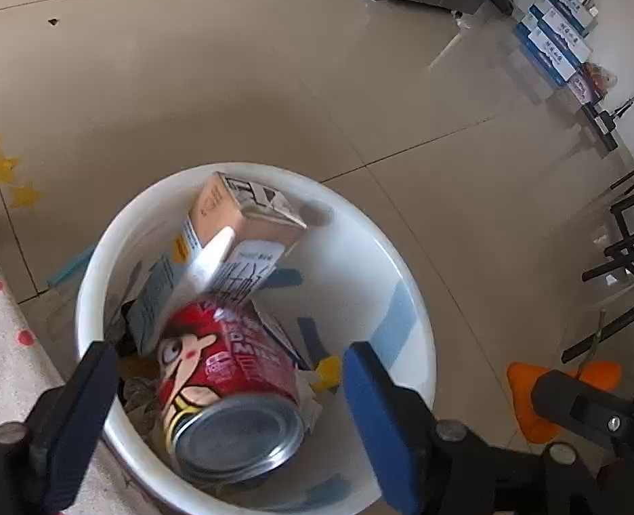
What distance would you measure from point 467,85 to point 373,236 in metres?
1.273

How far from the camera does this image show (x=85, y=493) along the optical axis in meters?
0.111

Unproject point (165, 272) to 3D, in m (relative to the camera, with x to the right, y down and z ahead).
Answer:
(-0.079, 0.008, 0.209)

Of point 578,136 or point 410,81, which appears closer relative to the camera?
point 410,81

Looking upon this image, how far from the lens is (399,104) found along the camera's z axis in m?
0.953

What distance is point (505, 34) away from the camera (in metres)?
2.127

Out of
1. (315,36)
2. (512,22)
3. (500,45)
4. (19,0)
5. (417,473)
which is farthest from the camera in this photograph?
(512,22)

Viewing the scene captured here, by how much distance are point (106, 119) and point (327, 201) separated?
0.460m

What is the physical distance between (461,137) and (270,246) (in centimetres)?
98.7

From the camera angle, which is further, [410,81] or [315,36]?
[410,81]

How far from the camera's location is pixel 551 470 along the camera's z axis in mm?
66

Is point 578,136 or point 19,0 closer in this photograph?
point 19,0

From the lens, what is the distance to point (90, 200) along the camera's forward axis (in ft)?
1.555

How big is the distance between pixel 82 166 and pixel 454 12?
191.7cm

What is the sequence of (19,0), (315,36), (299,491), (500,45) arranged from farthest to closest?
(500,45)
(315,36)
(19,0)
(299,491)

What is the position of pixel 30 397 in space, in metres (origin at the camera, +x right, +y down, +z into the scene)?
(-0.098, 0.052, 0.115)

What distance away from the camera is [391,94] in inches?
37.64

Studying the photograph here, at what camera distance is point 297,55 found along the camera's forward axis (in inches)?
33.05

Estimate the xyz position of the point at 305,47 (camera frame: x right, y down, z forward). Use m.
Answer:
(-0.010, -0.481, 0.876)

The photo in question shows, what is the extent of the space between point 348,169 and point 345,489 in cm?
62.9

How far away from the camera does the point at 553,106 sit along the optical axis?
1.897 metres

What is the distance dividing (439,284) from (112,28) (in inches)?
30.07

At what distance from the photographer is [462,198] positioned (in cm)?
90.6
